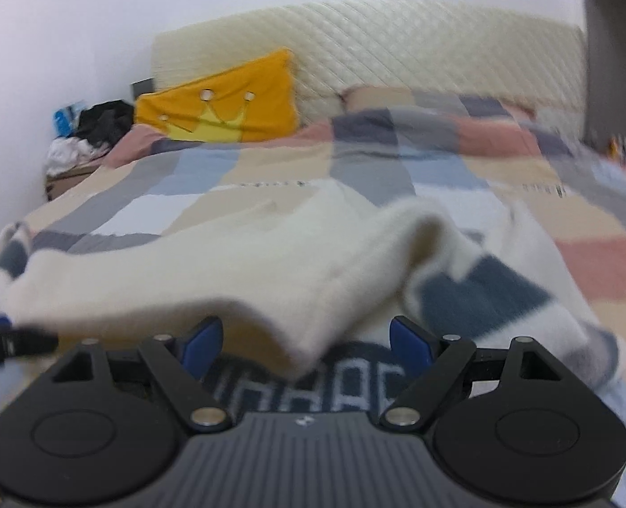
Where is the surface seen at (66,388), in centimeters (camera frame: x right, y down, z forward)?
(-5.5, 3.1, 5.4)

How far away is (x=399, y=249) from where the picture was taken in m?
0.209

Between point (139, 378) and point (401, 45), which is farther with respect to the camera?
point (401, 45)

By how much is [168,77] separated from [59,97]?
0.590 meters

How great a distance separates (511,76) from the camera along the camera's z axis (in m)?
0.918

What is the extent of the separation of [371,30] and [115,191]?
0.971m

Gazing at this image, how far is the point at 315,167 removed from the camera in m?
0.704

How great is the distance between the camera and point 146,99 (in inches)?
41.62

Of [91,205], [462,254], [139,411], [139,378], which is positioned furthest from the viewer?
[91,205]

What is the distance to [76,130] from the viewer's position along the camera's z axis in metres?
1.113

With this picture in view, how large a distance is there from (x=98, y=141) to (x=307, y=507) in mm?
1481

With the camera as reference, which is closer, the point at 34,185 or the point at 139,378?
the point at 139,378

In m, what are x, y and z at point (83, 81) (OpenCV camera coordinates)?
(-1.149, -0.852, 1.194)

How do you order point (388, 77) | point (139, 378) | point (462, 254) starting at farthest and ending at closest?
point (388, 77) > point (462, 254) > point (139, 378)

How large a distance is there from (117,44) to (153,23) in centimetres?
23.8

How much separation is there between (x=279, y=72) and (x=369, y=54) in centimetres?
32.1

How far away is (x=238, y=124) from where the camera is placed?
3.223 feet

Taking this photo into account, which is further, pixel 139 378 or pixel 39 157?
pixel 39 157

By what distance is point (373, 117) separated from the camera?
817 mm

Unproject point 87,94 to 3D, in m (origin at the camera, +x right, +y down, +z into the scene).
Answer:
(-1.136, -0.793, 1.239)

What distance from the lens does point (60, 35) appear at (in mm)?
957

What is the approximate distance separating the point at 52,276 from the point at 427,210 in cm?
33.5

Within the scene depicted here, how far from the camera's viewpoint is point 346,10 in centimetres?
93.6
